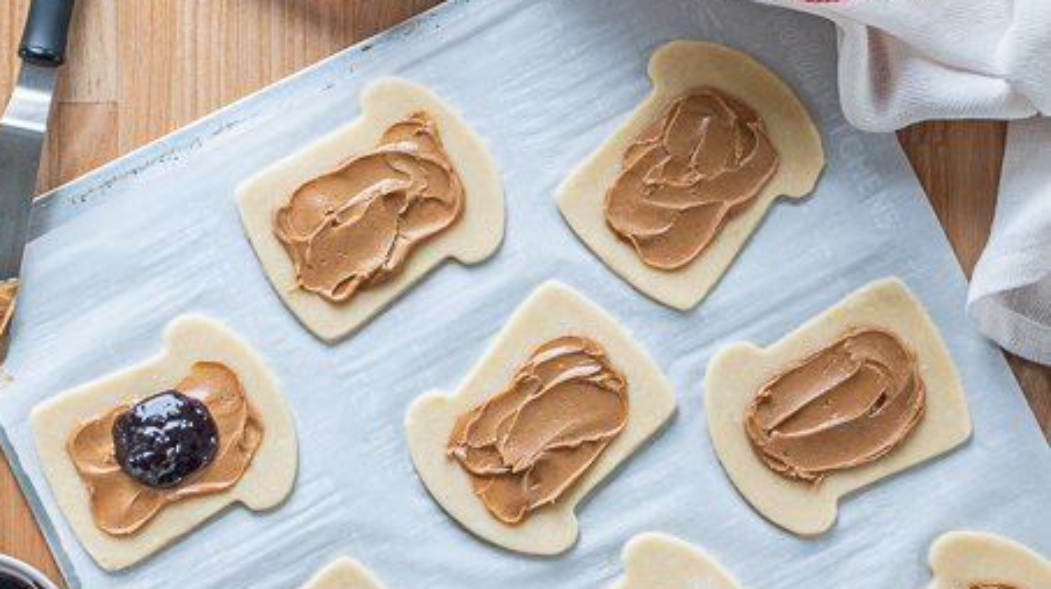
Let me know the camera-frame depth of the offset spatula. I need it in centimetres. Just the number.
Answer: 54.4
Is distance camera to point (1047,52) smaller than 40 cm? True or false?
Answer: False.
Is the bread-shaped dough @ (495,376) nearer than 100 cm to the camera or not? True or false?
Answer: True.
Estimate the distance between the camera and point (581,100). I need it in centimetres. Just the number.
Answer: 55.5
